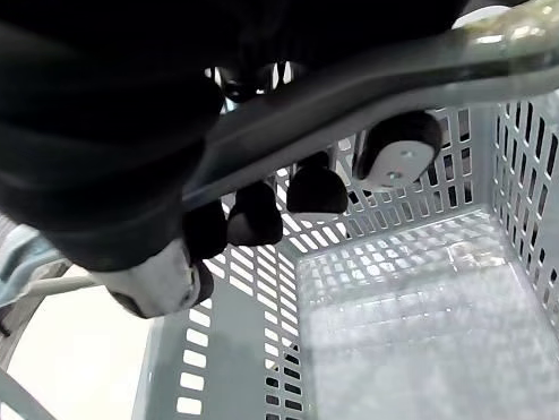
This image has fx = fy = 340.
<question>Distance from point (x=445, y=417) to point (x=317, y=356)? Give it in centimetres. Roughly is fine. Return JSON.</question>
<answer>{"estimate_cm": 11}</answer>
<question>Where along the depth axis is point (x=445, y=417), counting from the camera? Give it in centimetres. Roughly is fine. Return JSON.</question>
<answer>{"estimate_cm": 27}</answer>
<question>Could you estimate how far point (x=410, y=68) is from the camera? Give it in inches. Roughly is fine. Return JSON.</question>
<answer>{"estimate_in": 3}</answer>
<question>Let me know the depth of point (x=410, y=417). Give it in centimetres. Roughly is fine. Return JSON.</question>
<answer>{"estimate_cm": 28}</answer>
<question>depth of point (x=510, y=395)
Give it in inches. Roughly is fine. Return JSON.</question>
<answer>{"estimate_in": 10}</answer>
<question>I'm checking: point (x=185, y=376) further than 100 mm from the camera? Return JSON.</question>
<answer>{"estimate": true}</answer>
